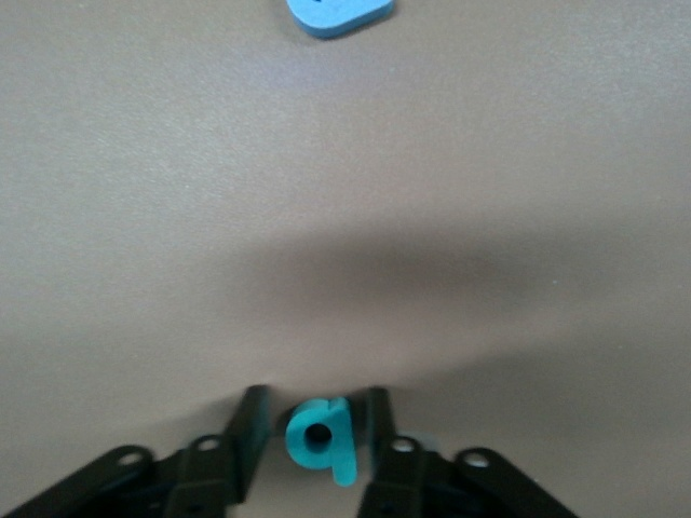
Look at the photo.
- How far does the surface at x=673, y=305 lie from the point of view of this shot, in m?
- About 0.157 metres from the camera.
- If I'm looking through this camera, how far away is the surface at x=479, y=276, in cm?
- The camera is 15.3 centimetres from the surface at x=479, y=276.
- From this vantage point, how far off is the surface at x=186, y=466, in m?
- The surface at x=186, y=466 sits about 0.108 metres away.
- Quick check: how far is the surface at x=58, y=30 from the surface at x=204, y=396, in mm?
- ~137 millimetres
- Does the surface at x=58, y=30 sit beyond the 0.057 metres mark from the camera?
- Yes
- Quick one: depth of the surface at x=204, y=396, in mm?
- Depth: 157 millimetres.
